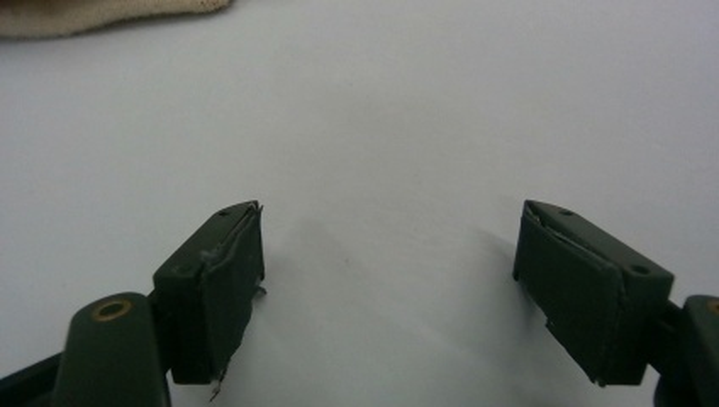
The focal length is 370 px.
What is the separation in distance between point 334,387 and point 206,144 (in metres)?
0.093

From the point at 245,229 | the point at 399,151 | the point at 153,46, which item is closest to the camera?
the point at 245,229

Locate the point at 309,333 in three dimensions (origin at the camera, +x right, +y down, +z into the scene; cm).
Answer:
(-1.4, 3.6, 10.1)

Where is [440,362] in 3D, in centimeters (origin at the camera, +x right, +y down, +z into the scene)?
(2.2, 4.2, 9.8)

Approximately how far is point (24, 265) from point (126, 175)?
39 millimetres

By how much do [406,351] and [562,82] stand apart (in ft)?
0.404

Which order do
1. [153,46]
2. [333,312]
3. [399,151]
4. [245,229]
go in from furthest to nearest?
1. [153,46]
2. [399,151]
3. [333,312]
4. [245,229]

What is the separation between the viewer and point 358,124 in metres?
0.137

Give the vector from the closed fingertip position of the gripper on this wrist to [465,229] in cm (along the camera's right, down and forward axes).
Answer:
(2.5, 0.2, 0.4)

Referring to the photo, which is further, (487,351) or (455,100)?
(455,100)

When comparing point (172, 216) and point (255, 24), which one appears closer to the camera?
point (172, 216)

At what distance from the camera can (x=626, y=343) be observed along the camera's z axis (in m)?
0.063

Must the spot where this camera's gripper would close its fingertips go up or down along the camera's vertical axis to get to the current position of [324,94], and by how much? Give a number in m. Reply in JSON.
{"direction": "up", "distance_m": 0.049}

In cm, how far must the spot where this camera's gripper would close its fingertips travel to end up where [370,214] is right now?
0.9

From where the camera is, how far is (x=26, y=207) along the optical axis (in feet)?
0.395

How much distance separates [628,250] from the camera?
67mm

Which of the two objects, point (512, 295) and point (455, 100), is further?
point (455, 100)

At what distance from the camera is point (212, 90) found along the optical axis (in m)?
0.146

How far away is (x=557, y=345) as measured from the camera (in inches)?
3.90

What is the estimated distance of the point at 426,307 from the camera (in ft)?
0.342

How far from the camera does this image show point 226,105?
0.142m

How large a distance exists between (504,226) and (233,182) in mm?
90

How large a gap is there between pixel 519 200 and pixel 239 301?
92mm

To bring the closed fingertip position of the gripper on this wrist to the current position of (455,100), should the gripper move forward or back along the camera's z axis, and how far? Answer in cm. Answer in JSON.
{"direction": "forward", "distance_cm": 3.1}

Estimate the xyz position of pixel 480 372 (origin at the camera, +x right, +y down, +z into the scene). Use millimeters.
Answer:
(32, 44, 96)

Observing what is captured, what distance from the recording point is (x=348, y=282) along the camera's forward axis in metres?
0.108
